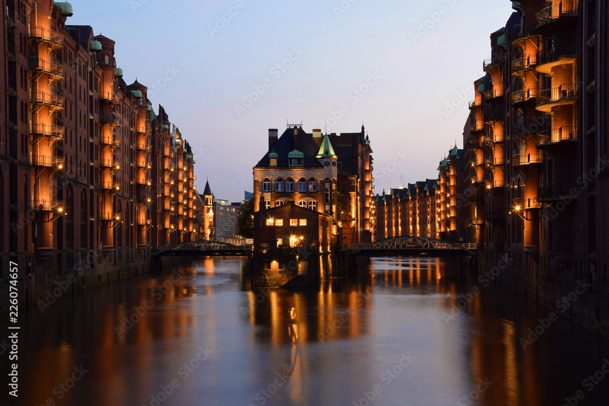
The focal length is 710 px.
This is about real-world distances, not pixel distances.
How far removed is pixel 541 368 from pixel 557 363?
4.62 feet

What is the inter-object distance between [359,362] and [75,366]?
14.0 meters

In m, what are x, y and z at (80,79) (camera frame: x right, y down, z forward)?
(-22.68, -12.53, 71.44)

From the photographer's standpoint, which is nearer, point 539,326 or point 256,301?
point 539,326

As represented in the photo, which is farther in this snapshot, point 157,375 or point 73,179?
point 73,179

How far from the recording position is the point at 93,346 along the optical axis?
39.9 m

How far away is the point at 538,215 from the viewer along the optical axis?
5303 cm

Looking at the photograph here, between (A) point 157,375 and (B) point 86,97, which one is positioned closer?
(A) point 157,375

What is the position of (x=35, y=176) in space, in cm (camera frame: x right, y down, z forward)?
(-2151, -214, 5641)

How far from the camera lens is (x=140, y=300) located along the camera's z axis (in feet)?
214

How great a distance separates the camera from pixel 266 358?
3653cm

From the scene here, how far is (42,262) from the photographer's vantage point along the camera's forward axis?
2258 inches

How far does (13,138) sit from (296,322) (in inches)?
976

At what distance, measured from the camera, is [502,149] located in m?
74.2

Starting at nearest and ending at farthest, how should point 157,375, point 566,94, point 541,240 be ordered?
point 157,375
point 566,94
point 541,240

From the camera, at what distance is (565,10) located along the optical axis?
43.9 meters

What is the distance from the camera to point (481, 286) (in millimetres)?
77875

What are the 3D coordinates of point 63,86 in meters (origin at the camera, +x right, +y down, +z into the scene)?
(-22.31, -10.80, 65.12)

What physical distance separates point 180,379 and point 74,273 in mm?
40446

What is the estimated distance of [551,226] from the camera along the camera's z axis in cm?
4903

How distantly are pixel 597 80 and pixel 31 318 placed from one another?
3948 cm

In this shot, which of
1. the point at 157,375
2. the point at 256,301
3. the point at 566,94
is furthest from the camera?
the point at 256,301

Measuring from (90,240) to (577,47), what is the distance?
5314 centimetres
